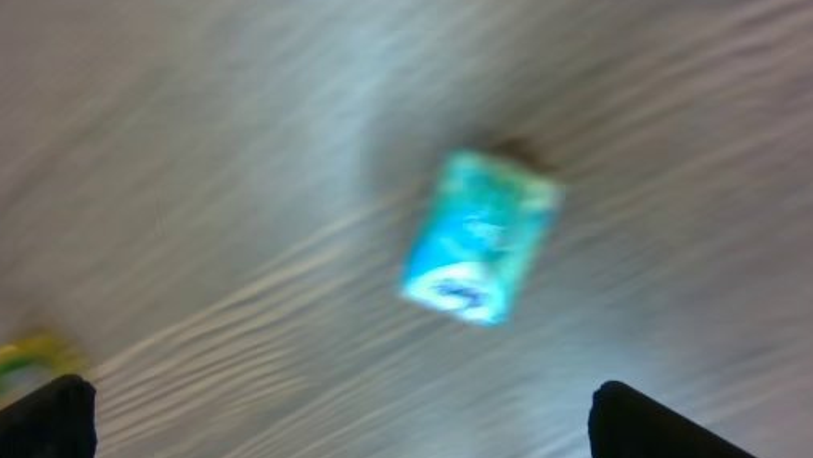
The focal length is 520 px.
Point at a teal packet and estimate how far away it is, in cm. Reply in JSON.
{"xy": [497, 201], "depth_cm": 21.8}
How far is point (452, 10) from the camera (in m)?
0.238
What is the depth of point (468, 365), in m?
0.279
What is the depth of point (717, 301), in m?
0.251
